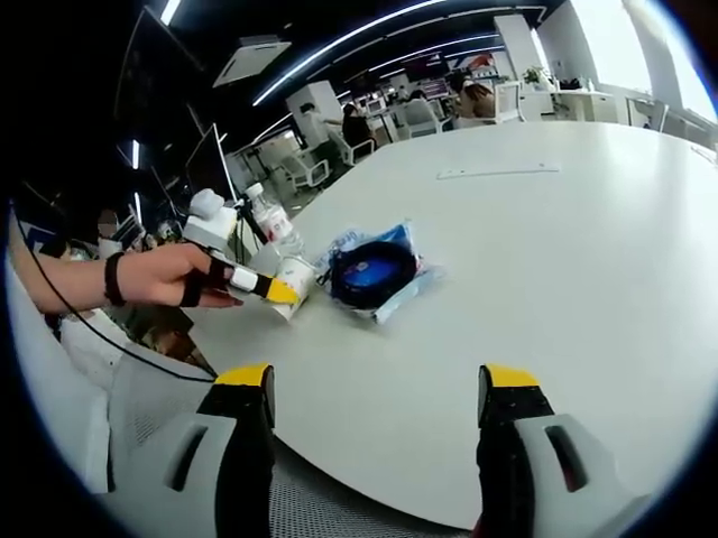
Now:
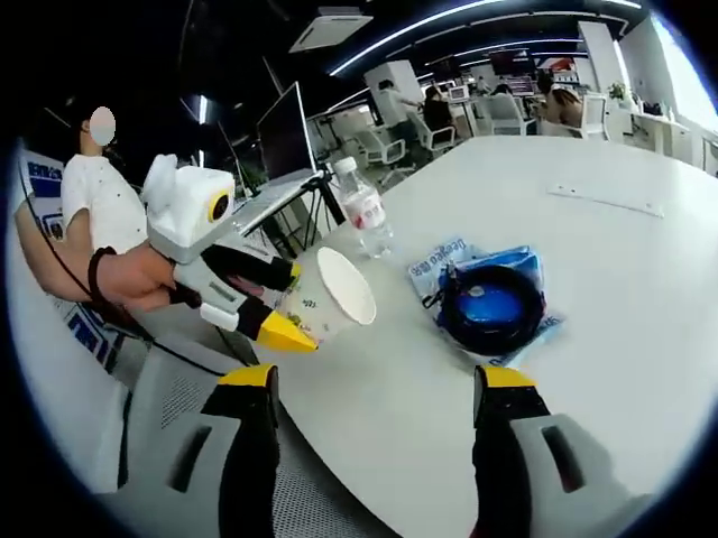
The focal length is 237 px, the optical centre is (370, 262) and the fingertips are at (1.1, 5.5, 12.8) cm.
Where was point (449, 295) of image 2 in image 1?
[336, 272]
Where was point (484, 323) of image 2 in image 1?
[365, 287]
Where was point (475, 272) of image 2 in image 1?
[357, 251]
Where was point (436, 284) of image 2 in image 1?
[328, 266]
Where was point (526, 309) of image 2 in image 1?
[399, 270]
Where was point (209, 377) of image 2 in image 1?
[181, 383]
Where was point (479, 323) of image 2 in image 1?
[362, 287]
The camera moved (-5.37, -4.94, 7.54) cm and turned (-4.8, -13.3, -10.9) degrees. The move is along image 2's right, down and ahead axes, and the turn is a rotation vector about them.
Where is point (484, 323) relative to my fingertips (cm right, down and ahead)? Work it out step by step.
Same point in image 1: (365, 287)
Lens distortion: too large to triangulate
Depth by eye ≈ 20.8 cm
Right of the camera ≈ 11.2 cm
Down from the camera ≈ 6.0 cm
Offset = (right, down, depth) - fingertips = (11.2, 6.0, 20.8) - (1.1, 5.5, 12.8) = (10.1, 0.5, 8.0) cm
Between the fingers? no
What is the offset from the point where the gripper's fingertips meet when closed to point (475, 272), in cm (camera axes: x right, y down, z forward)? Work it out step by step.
Same point in image 1: (357, 251)
Lens distortion: too large to triangulate
Depth by eye ≈ 24.7 cm
Right of the camera ≈ 11.7 cm
Down from the camera ≈ 1.2 cm
Offset = (right, down, depth) - fingertips = (11.7, 1.2, 24.7) - (1.1, 5.5, 12.8) = (10.6, -4.3, 11.9) cm
Between the fingers? no
